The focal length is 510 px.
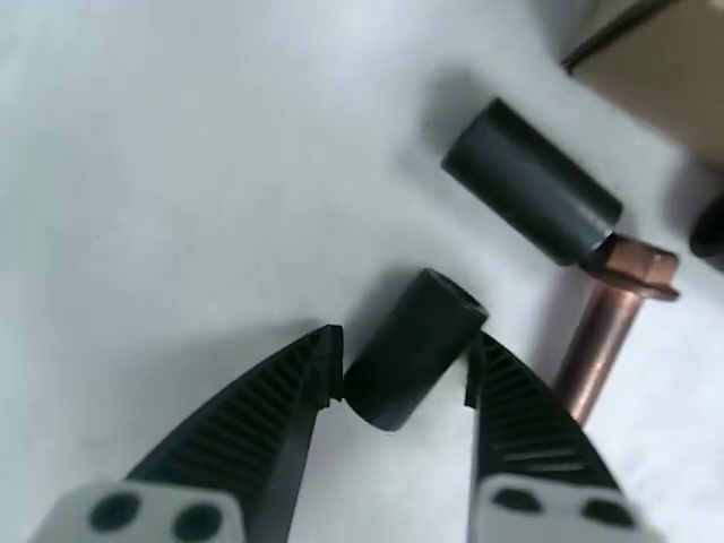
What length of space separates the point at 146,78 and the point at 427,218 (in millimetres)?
80

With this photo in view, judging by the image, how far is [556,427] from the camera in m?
0.094

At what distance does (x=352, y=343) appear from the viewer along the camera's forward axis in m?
0.144

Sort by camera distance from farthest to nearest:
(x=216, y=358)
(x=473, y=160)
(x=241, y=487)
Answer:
(x=216, y=358) → (x=473, y=160) → (x=241, y=487)

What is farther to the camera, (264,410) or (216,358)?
(216,358)

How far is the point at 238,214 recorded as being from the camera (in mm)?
137

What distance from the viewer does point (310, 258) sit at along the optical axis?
13.8 centimetres

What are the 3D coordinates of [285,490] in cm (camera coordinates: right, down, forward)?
(-1.6, 4.1, 9.7)

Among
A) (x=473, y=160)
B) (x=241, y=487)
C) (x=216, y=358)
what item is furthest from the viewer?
(x=216, y=358)

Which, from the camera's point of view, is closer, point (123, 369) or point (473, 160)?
point (473, 160)

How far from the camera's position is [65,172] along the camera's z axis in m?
0.137

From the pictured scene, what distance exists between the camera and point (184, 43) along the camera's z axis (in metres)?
0.127

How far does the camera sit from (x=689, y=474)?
0.464ft

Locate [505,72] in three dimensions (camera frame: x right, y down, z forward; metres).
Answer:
(0.032, -0.048, 0.123)

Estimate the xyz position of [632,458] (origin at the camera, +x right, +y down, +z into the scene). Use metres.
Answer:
(0.072, 0.052, 0.142)

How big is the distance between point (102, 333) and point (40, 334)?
0.063 ft

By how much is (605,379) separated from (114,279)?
0.438 feet

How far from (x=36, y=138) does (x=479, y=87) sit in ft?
0.379

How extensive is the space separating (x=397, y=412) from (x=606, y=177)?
79mm

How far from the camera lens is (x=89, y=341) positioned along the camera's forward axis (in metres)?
0.149

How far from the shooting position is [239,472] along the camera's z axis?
3.40 inches

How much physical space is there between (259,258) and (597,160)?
0.090 metres
